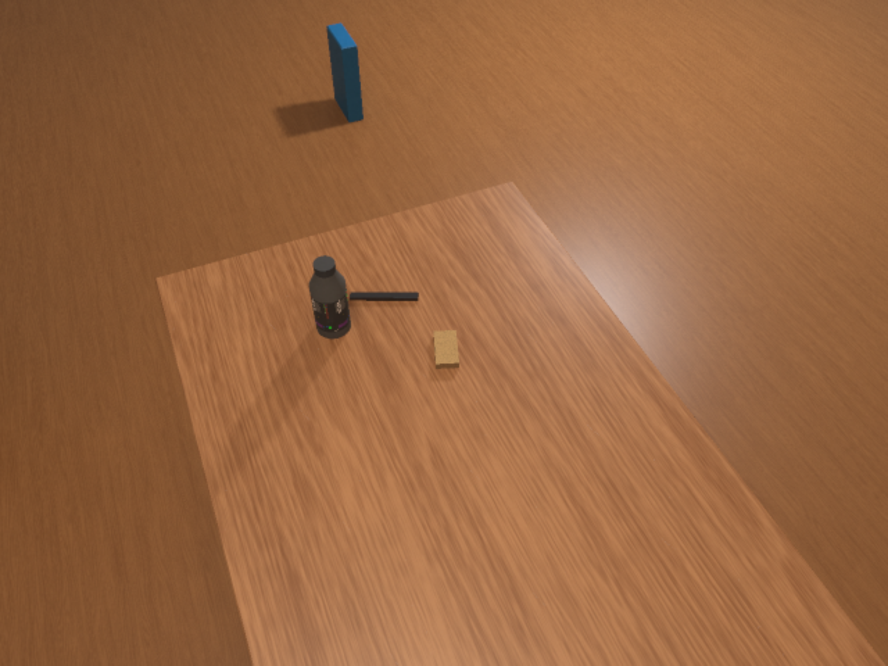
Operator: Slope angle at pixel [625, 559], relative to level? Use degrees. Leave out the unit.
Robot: 0
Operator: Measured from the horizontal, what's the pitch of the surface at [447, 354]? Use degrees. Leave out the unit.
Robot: 0
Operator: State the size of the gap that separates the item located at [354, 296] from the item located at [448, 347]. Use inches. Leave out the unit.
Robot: 3
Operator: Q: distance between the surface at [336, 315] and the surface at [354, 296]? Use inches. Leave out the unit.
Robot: 4
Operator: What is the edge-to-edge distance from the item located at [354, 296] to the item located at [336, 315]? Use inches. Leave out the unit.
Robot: 1
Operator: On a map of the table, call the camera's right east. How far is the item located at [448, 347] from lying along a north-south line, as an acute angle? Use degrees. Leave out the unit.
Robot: 4
